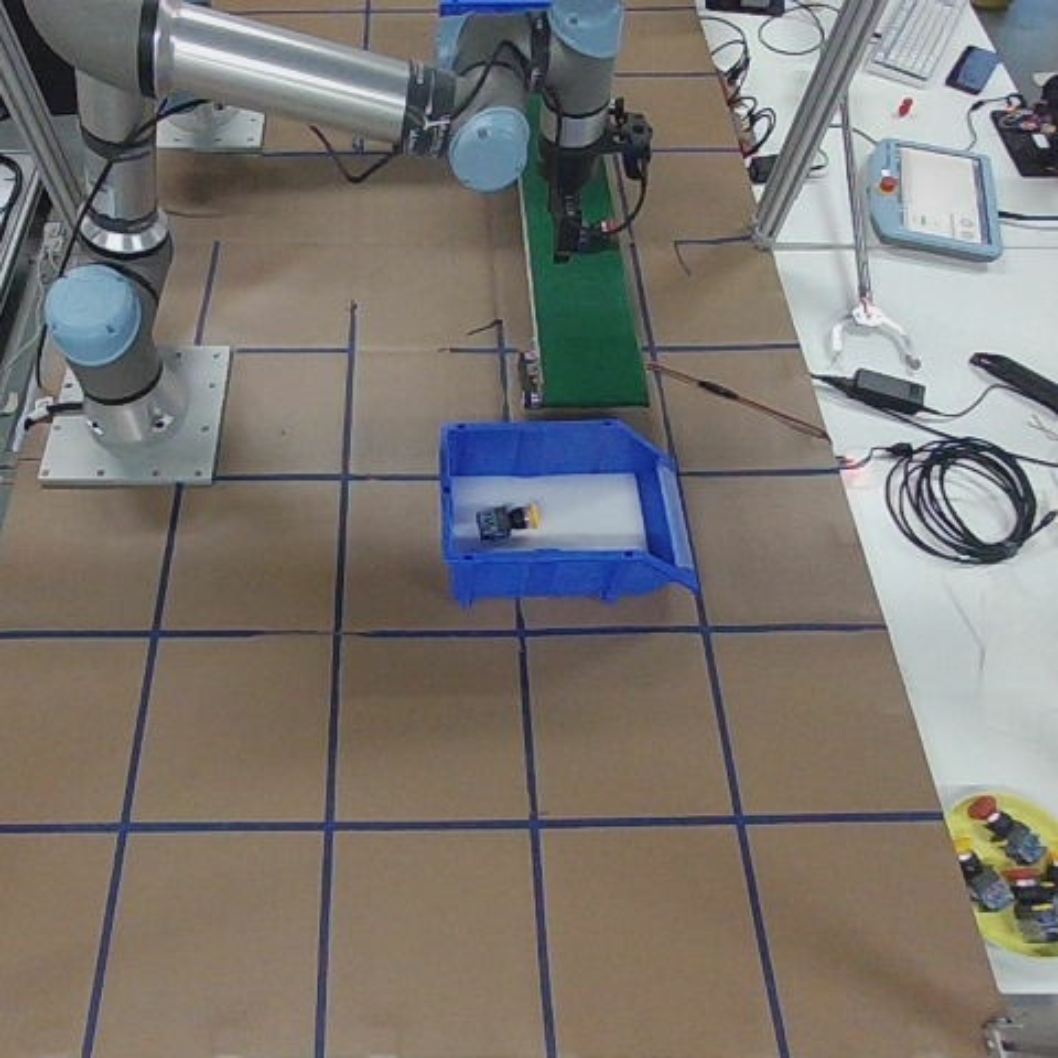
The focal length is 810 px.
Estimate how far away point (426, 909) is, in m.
0.90
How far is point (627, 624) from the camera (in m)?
1.06
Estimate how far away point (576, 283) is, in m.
1.27
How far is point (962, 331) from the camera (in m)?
1.41
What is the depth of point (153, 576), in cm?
110.5
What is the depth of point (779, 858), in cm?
91.8
